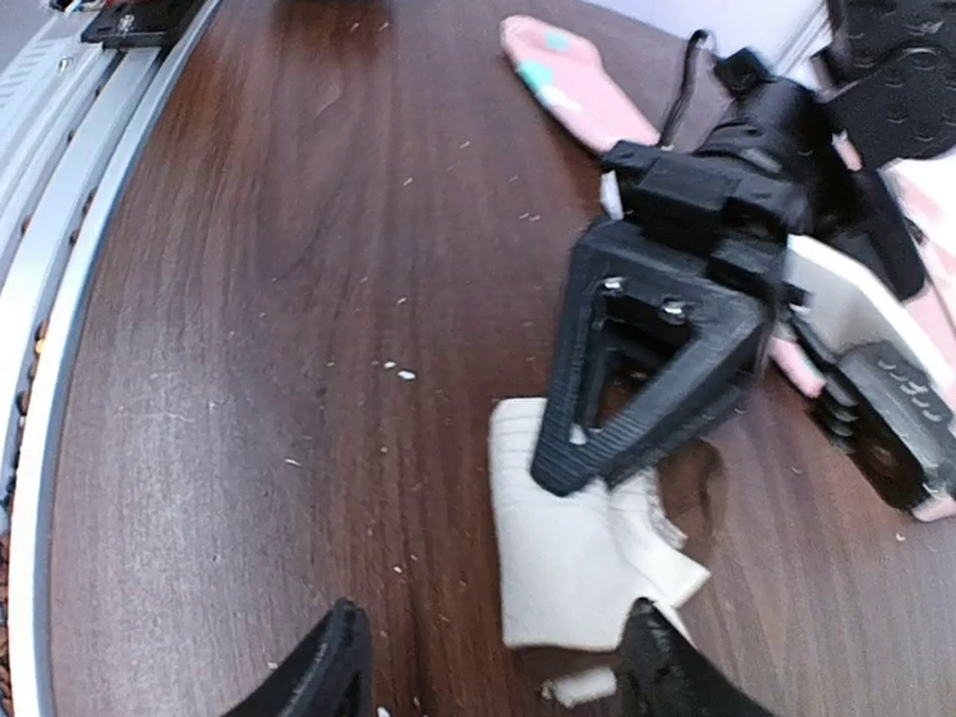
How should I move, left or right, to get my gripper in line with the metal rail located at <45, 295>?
Left, I think.
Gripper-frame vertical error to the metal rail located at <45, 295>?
Move 0.051 m up.
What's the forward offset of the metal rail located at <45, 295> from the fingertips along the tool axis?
Close to 0.077 m.
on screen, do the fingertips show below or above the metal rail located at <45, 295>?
The fingertips appear below the metal rail located at <45, 295> in the photo.
